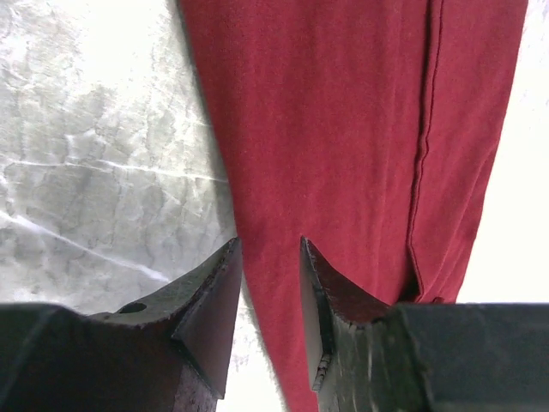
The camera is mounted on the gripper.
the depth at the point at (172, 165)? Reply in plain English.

The camera's distance to the point at (172, 165) comes out to 5.4 in.

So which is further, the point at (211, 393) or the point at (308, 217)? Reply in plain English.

Of the point at (211, 393) and the point at (308, 217), the more remote from the camera is the point at (308, 217).

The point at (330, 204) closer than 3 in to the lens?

no

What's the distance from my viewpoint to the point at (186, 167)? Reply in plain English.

Relative to the camera, the point at (186, 167) sits at a depth of 5.5 in.

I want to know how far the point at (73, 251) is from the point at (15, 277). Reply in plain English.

Between the point at (73, 251) and the point at (15, 277), the distance is 0.8 in.

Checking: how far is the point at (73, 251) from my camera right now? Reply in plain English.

The depth of the point at (73, 251) is 5.0 in.

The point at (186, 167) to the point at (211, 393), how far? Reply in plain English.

The distance separating the point at (186, 167) and the point at (211, 393) is roughly 3.4 in.

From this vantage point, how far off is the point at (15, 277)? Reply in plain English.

Looking through the camera, the point at (15, 277) is about 4.7 in away.

